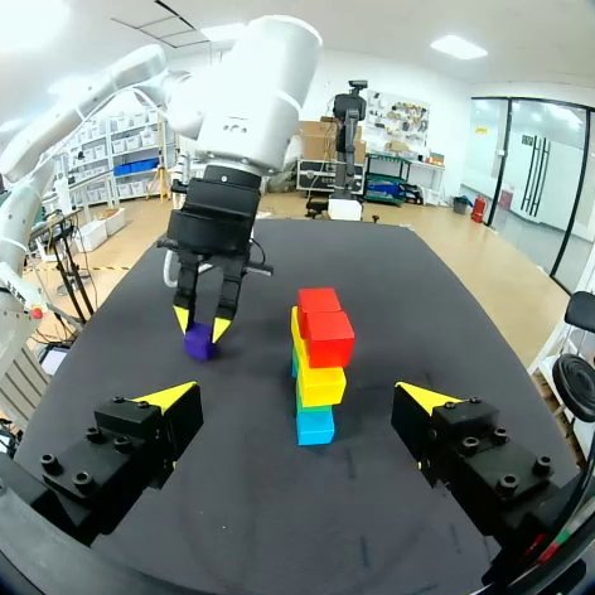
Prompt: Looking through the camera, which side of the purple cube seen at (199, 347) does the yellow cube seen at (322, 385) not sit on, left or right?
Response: left

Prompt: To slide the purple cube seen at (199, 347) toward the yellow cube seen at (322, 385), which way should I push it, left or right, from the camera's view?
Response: right

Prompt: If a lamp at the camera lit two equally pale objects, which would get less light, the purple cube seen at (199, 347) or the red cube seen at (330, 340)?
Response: the purple cube

